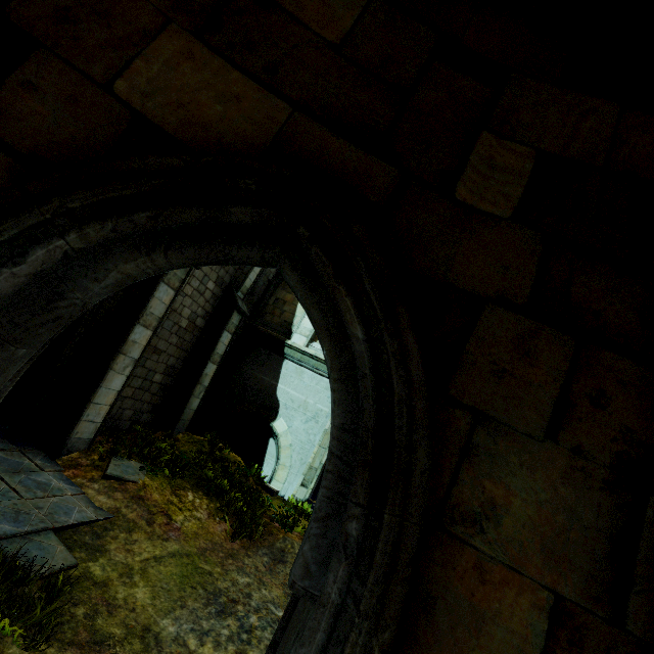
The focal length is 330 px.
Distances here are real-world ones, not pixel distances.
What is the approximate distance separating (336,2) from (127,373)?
325 inches

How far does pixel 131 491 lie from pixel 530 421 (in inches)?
308

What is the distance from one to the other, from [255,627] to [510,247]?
650 cm

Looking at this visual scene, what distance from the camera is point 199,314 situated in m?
10.6

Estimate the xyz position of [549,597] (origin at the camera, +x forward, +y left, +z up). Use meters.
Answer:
(0.96, -0.65, -0.79)

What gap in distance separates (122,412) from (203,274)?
14.9ft

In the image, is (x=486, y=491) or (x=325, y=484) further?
(x=325, y=484)

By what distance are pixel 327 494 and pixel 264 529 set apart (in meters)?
7.93

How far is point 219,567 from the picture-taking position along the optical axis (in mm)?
6129

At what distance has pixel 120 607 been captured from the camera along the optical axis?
4.37 meters

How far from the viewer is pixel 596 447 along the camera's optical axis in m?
1.07

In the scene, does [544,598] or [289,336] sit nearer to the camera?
[544,598]

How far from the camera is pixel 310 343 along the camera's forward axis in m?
12.6

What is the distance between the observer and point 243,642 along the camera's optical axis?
15.4 feet

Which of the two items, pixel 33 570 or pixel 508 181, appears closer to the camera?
pixel 508 181

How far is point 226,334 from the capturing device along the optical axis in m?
11.0

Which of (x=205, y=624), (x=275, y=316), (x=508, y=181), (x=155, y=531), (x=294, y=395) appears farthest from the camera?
(x=275, y=316)

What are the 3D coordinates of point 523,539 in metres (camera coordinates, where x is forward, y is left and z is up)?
(1.00, -0.60, -0.65)

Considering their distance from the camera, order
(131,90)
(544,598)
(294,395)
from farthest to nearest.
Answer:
(294,395) > (131,90) > (544,598)

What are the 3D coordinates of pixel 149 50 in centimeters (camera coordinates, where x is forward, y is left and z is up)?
(123, 67, 104)

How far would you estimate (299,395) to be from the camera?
12.0 metres

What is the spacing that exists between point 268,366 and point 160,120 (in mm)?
11805

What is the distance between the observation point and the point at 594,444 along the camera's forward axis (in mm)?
1068
